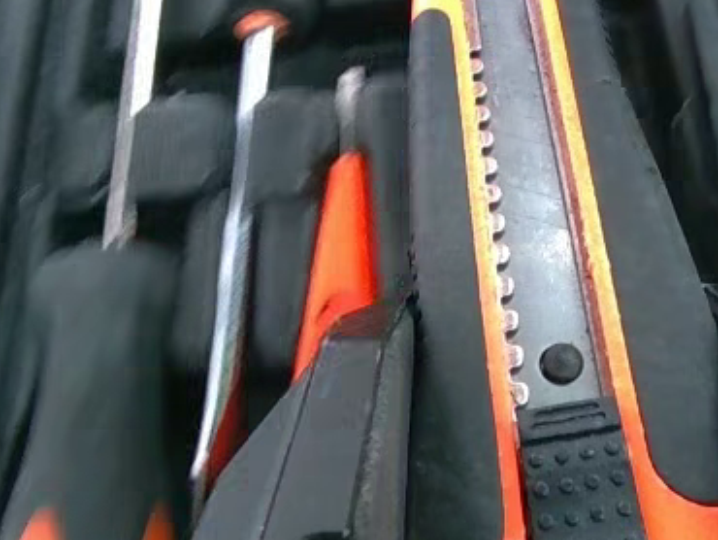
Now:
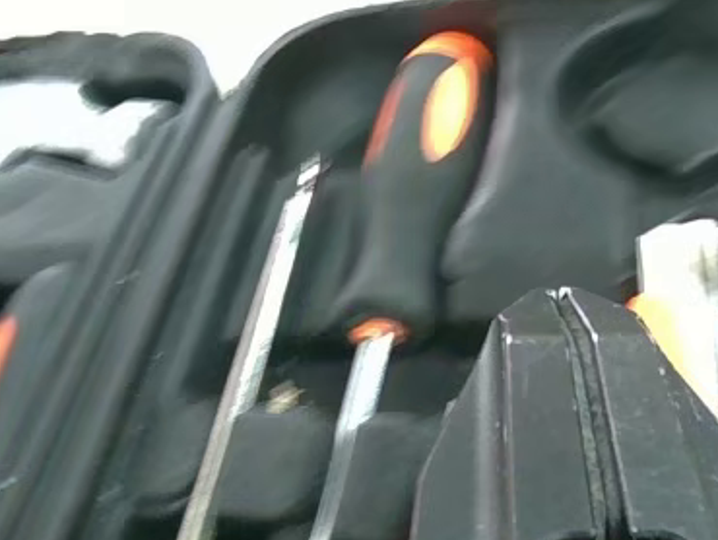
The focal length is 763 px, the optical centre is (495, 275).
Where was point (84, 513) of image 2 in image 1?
[11, 207]
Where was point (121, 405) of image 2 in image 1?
[21, 112]
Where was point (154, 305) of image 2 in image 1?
[30, 17]
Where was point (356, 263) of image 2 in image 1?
out of view
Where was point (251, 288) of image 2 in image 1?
out of view
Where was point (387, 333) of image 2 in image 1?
[270, 24]
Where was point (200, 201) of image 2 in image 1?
out of view
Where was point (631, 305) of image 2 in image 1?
out of view
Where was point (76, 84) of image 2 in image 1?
out of view
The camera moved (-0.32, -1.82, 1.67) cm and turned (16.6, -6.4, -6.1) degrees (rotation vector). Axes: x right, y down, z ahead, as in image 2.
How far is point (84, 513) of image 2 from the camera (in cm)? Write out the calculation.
Same point in image 1: (11, 207)
Lens distortion: too large to triangulate
Depth by eye ≈ 11.5 cm
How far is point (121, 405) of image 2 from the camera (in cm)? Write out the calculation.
Same point in image 1: (21, 112)
Lens distortion: too large to triangulate
Depth by eye ≈ 12.7 cm
